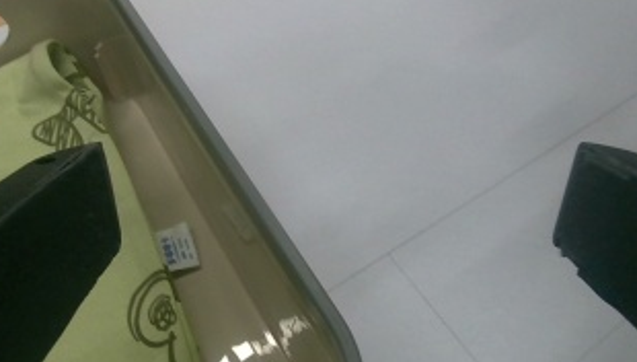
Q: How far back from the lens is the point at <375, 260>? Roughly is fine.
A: 23 cm.
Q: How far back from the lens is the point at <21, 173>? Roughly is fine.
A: 7 cm.
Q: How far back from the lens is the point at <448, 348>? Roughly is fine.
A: 21 cm.
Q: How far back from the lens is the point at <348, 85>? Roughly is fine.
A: 30 cm.
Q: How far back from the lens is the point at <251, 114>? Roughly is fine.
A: 28 cm.
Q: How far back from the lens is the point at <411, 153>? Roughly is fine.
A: 27 cm.
